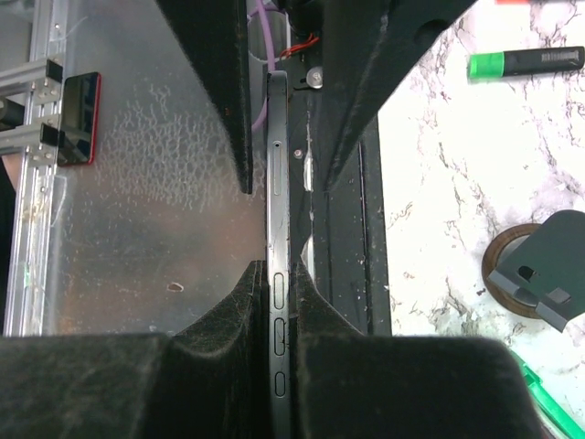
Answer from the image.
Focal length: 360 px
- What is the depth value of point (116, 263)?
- 52.9 centimeters.
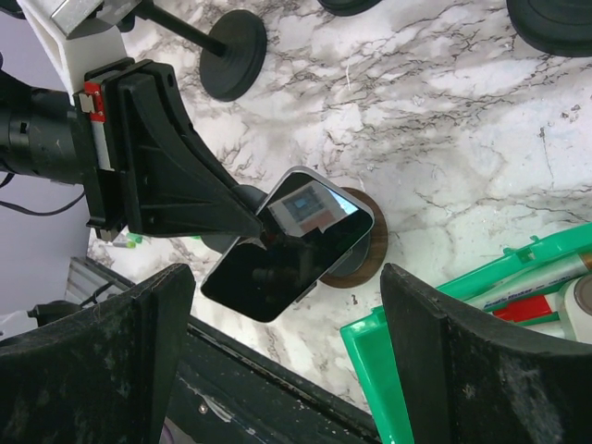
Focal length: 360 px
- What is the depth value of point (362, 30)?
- 34.8 centimeters.
